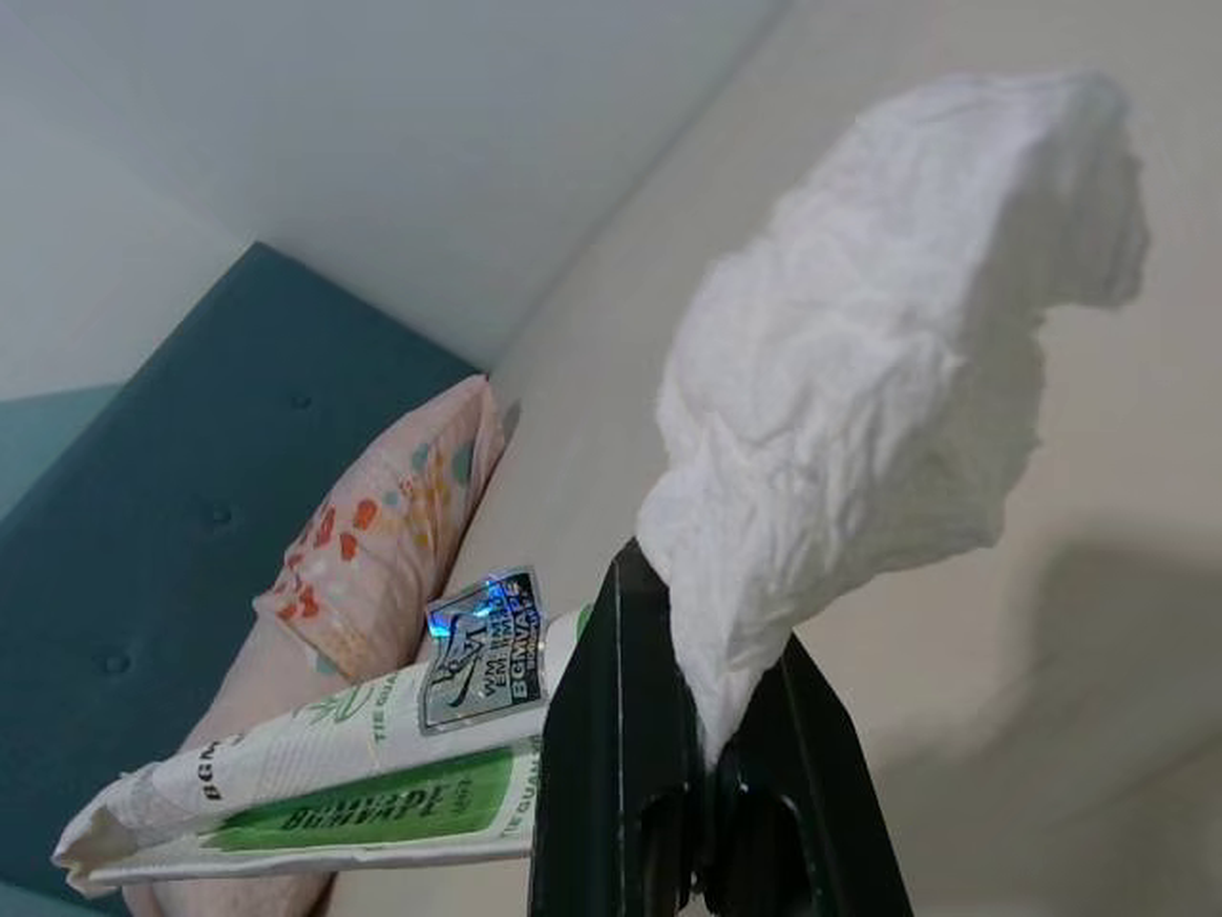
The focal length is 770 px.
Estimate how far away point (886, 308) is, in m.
0.07
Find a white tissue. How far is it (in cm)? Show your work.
Location: (854, 377)
Edge pixels: (670, 590), (1124, 130)
Size in the image = sqrt((1124 - 670)**2 + (590 - 130)**2) = 646 px
Physical size ~ 5.9 cm
Depth = focal length * physical size / size in the image = 770 * 5.9 / 646 = 7.0 cm
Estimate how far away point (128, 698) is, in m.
0.90
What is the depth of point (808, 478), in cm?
6.7
